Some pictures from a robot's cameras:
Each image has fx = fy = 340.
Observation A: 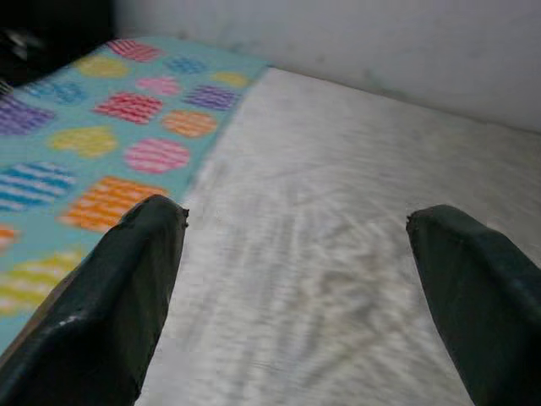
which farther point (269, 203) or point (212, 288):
point (269, 203)
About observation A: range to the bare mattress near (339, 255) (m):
0.566
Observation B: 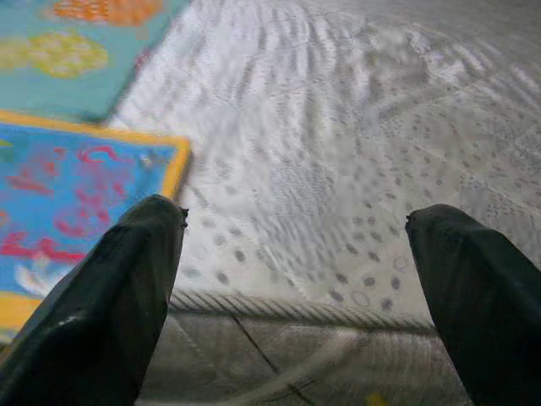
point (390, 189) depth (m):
0.264
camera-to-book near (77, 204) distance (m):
0.200
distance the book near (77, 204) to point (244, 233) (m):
0.099
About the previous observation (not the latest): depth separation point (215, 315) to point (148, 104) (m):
0.394
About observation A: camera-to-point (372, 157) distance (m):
0.845
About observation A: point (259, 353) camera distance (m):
0.415
